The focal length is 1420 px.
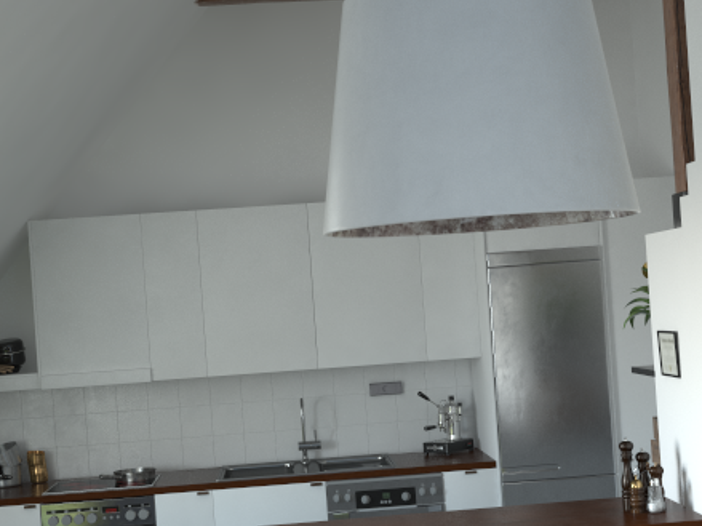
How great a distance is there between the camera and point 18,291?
26.6 ft

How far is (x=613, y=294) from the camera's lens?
7.52m

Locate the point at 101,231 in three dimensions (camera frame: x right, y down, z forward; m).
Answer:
(-1.34, -0.17, 7.68)

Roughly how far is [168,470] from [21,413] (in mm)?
893

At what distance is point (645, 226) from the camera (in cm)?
754

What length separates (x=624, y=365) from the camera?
24.6ft

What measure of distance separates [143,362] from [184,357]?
0.22m

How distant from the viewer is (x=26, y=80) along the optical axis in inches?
228

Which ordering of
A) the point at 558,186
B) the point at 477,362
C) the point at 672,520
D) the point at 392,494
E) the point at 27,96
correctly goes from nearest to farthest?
1. the point at 558,186
2. the point at 672,520
3. the point at 27,96
4. the point at 392,494
5. the point at 477,362

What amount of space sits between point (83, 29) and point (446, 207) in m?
3.62

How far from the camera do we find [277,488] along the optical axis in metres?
7.40

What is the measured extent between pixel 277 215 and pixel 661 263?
268 centimetres

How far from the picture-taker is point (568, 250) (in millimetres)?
7482

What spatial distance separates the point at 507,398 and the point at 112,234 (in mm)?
2294

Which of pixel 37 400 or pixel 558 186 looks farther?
pixel 37 400

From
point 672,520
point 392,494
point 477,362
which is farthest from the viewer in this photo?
point 477,362

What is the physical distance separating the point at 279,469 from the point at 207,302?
1.10 metres

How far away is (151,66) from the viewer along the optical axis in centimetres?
788

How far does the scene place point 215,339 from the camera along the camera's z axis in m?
7.69

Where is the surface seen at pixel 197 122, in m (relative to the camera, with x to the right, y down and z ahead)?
(-0.88, -0.80, 8.19)

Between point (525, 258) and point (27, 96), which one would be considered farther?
point (525, 258)

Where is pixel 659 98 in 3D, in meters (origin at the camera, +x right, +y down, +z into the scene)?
(1.71, -0.91, 7.83)

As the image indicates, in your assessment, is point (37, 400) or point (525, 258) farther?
point (37, 400)
